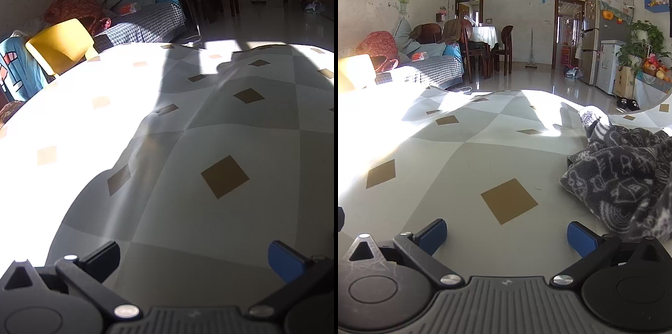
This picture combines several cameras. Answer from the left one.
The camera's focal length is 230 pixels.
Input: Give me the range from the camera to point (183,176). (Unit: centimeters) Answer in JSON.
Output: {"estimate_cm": 25.4}
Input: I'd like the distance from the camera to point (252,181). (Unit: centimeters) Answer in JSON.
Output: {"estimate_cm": 21.6}
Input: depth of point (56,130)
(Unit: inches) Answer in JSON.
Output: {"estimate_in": 15.4}
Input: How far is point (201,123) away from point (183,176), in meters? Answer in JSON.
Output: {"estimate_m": 0.097}
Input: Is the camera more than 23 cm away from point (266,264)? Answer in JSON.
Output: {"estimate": false}
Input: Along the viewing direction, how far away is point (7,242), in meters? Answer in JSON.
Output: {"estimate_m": 0.271}
